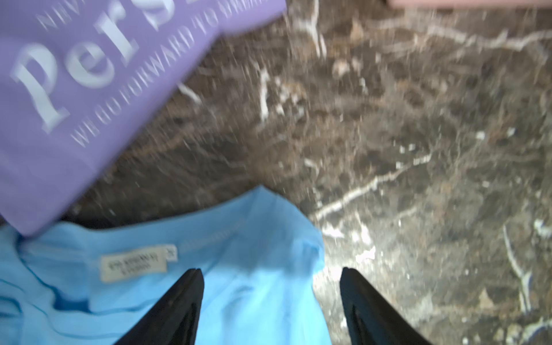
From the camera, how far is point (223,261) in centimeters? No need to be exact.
15
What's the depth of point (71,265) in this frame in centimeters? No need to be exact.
14
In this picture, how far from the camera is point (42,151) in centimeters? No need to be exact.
14
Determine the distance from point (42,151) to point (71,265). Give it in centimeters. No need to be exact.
8
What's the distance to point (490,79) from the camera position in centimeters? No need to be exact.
17
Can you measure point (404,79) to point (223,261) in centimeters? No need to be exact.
21
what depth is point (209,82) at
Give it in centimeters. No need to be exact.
16
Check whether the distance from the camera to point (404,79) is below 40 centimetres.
yes
